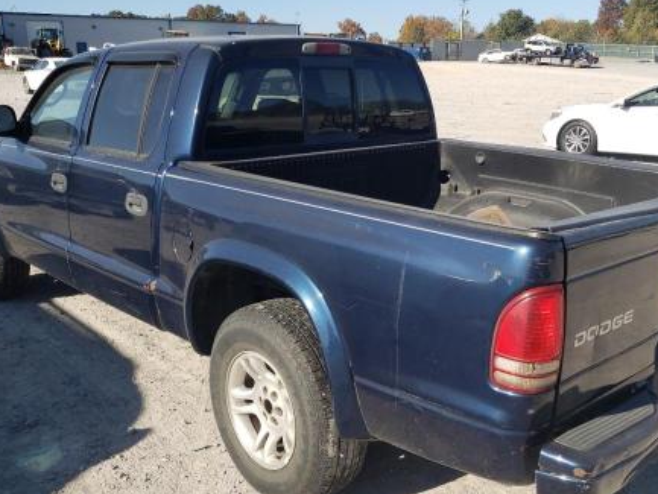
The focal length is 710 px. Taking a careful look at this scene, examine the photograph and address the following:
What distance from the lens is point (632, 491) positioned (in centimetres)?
309

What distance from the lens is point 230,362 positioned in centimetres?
317

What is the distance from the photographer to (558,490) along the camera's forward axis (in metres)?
2.16

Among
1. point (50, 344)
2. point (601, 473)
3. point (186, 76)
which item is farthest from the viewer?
point (50, 344)

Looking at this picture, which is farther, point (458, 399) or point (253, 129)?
point (253, 129)

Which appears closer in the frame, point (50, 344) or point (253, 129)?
point (253, 129)

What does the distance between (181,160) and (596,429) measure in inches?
86.3

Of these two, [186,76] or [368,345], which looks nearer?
[368,345]

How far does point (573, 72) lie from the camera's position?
47.1m

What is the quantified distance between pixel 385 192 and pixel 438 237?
6.56 feet

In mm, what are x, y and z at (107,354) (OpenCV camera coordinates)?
(-1378, 673, 4522)

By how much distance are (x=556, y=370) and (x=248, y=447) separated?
1535 mm

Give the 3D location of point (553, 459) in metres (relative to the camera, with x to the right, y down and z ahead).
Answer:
(0.70, 0.66, 2.16)

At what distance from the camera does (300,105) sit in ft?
12.7

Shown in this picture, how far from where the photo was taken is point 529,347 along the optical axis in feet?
6.93

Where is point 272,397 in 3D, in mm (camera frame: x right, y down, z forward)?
(-236, 639, 3026)

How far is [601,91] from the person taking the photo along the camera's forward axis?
1131 inches

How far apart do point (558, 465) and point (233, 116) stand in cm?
231

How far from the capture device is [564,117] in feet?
42.3

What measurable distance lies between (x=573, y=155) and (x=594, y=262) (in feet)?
6.09

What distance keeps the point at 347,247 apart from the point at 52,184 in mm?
2445

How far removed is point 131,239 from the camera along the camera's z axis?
3.69m

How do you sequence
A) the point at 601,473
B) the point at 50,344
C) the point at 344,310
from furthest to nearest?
the point at 50,344
the point at 344,310
the point at 601,473
